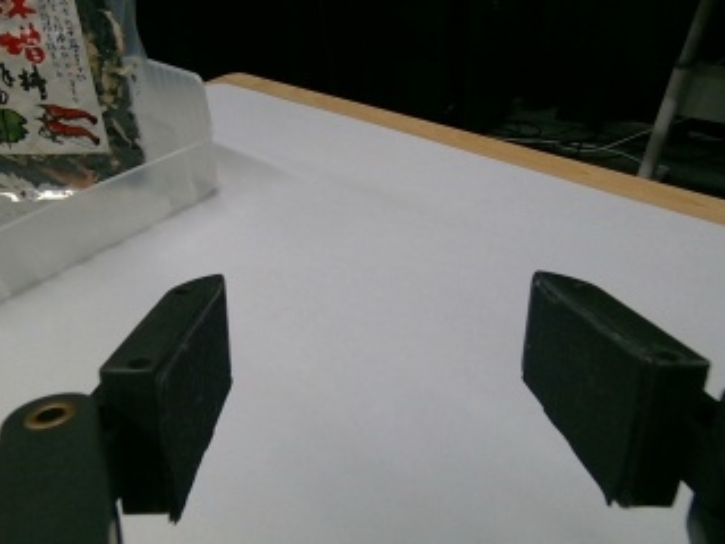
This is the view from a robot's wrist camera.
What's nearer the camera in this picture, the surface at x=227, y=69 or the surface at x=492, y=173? The surface at x=492, y=173.
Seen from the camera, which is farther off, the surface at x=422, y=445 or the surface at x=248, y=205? The surface at x=248, y=205.
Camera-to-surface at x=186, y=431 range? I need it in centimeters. 7.3 cm.
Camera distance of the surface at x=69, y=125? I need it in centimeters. 34.7 cm.
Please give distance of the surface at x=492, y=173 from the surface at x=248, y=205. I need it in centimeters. 20.5 cm.
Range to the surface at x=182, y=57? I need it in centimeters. 136.7 cm.
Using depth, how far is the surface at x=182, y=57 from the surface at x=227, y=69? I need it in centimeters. 16.5 cm.
